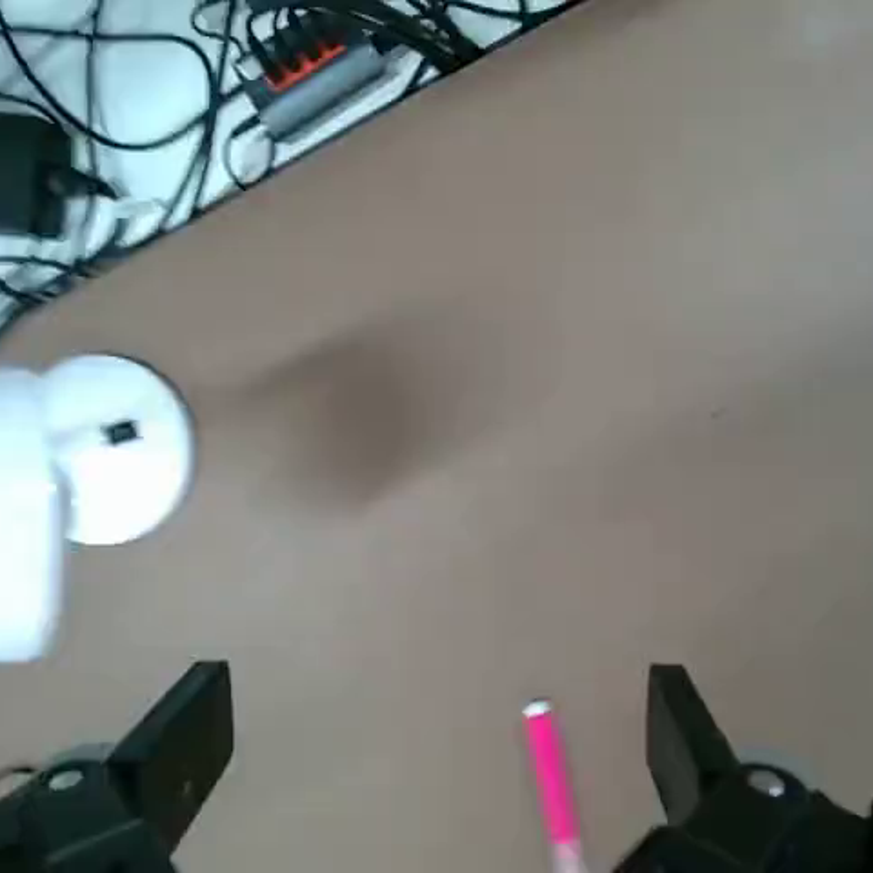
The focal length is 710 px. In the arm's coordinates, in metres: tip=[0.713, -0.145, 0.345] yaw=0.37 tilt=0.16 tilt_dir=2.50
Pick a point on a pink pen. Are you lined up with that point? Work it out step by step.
Pink pen: at (557, 801)
Going straight down, the gripper lands at: (519, 520)
Error right in the picture ~ 0.026 m
Error up in the picture ~ -0.198 m
Picture right, in the arm's axes = (cos(yaw), sin(yaw)) = (cos(0.37), sin(0.37)) = (0.932, 0.362)
Picture up, in the arm's axes = (-sin(yaw), cos(yaw)) = (-0.362, 0.932)
Move = error right * picture right + error up * picture up = 0.026 * (0.932, 0.362) + (-0.198) * (-0.362, 0.932) = (0.096, -0.175) m
New position = tip + move = (0.713, -0.145) + (0.096, -0.175) = (0.809, -0.320) m
Length of the move = sqrt(0.096**2 + (-0.175)**2) = 0.200 m
Lined up (within 0.02 m)? 0.200 >= 0.02, so no
